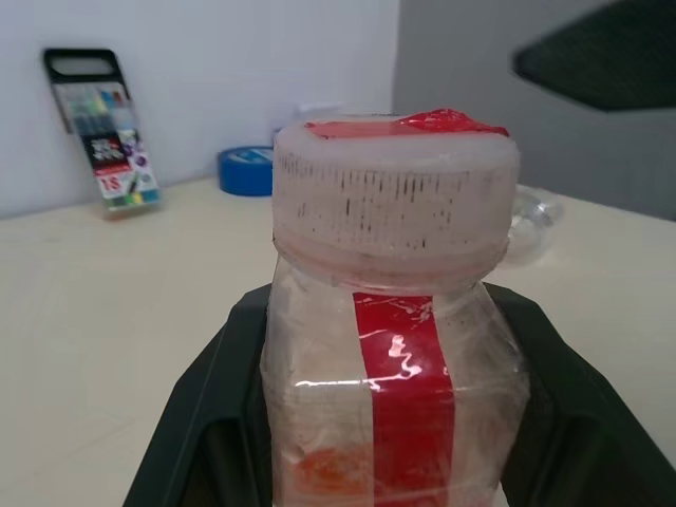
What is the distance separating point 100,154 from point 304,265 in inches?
19.50

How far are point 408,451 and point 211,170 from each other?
2.069ft

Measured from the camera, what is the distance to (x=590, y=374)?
0.064 metres

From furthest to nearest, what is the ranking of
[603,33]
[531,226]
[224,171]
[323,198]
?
[224,171] > [531,226] > [603,33] > [323,198]

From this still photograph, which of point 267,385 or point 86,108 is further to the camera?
point 86,108

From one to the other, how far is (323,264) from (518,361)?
3.3cm

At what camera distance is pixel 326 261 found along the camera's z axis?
6.2 centimetres

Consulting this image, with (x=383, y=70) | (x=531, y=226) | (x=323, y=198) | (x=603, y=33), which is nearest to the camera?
(x=323, y=198)

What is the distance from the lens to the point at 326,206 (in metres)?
0.059

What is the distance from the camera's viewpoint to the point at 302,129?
6.2 cm

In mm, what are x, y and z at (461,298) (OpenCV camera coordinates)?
(19, 7, 66)

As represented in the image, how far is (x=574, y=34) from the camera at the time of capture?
9.1cm

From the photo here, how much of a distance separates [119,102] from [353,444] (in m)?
0.548

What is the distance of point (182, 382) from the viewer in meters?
0.066

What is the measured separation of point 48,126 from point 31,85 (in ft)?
0.149

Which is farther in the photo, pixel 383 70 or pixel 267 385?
pixel 383 70

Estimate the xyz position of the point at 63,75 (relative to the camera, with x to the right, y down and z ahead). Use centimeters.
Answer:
(-30.9, -20.3, 46.2)

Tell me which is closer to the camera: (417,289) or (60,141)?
(417,289)

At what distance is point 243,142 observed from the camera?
2.153 ft

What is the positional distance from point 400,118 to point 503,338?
0.039 m

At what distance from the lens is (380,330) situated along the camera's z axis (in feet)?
0.204

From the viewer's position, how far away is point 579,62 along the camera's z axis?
92 millimetres

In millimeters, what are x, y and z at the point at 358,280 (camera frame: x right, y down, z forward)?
(3, 4, 63)
